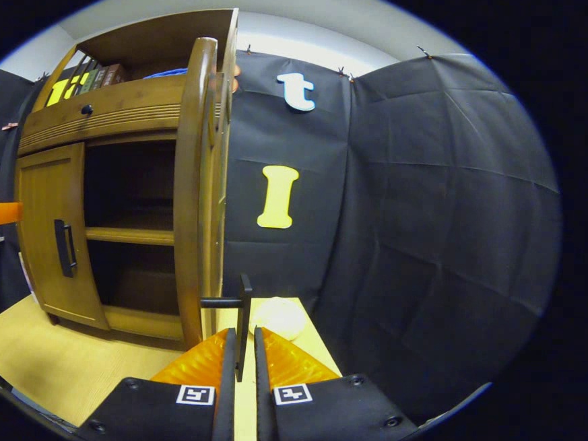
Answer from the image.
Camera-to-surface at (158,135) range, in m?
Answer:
0.255 m
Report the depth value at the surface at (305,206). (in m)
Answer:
1.016 m
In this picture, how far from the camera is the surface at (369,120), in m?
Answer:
0.881 m
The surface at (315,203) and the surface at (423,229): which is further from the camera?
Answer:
The surface at (315,203)
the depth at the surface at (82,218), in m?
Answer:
0.244 m
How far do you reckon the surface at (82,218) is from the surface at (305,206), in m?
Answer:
0.882 m
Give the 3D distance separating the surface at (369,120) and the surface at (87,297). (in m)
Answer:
1.227 m
